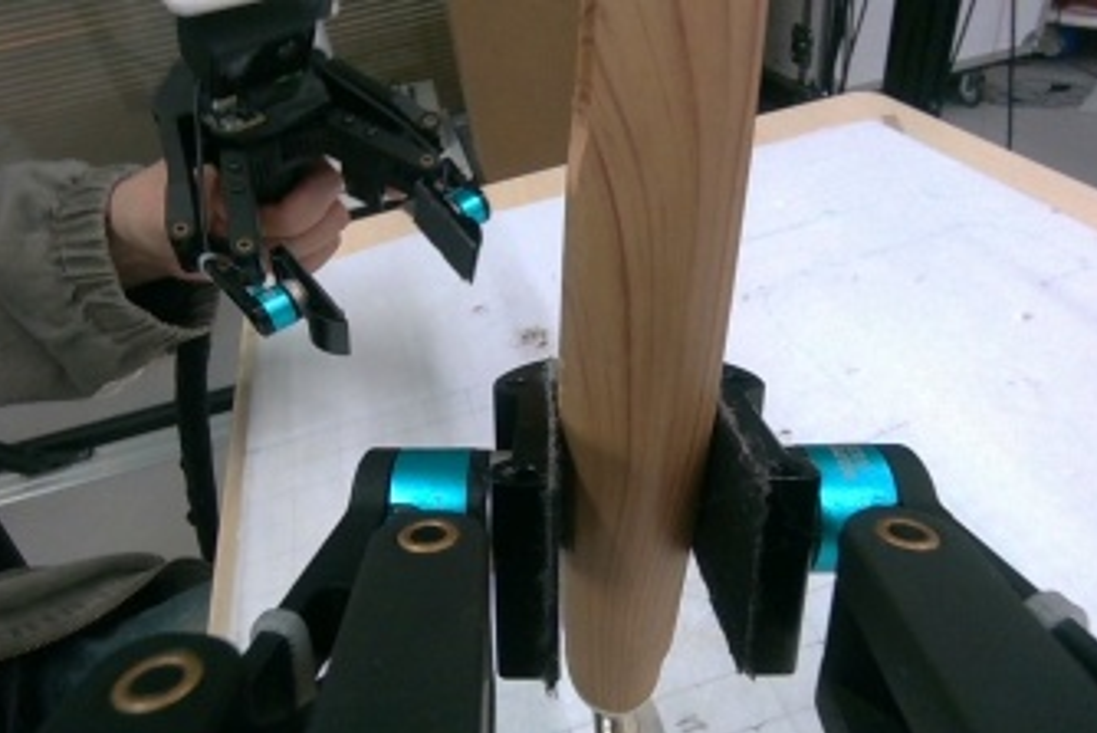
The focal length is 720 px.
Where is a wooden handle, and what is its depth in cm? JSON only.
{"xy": [668, 50], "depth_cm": 6.7}
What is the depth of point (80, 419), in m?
1.504
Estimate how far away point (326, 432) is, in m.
0.385
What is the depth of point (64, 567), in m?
0.427
